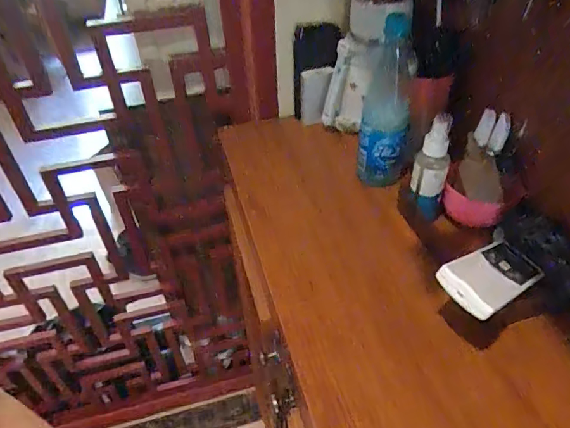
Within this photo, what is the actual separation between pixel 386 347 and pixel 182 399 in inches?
40.92

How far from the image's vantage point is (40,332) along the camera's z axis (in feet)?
3.482

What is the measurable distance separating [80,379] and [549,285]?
1206mm

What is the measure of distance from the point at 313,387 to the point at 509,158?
0.385 metres

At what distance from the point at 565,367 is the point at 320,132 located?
479 mm

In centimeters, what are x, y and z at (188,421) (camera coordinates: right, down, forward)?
(-30.4, 65.5, 137.2)

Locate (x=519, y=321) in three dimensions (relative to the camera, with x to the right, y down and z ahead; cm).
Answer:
(24.8, 11.4, 46.1)

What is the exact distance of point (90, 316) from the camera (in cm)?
106.5

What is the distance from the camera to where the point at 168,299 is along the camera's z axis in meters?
1.082

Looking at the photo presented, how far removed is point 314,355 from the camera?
1.852 feet

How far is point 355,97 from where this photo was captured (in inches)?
27.85

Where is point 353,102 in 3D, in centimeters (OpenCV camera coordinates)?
(11.1, -18.3, 71.2)

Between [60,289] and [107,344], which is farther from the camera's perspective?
[107,344]

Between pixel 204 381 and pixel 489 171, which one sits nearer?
pixel 489 171

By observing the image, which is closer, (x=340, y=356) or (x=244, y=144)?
(x=340, y=356)

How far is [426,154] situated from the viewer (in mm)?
516

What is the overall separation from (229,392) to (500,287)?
45.07 inches

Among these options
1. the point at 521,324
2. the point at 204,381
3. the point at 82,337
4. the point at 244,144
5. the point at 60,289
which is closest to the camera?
the point at 521,324

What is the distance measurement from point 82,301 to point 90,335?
0.424ft

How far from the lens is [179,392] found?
1.365m

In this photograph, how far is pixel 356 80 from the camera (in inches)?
27.35

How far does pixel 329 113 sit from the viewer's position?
728 millimetres

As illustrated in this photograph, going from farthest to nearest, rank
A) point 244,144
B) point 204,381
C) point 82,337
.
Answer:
1. point 204,381
2. point 82,337
3. point 244,144
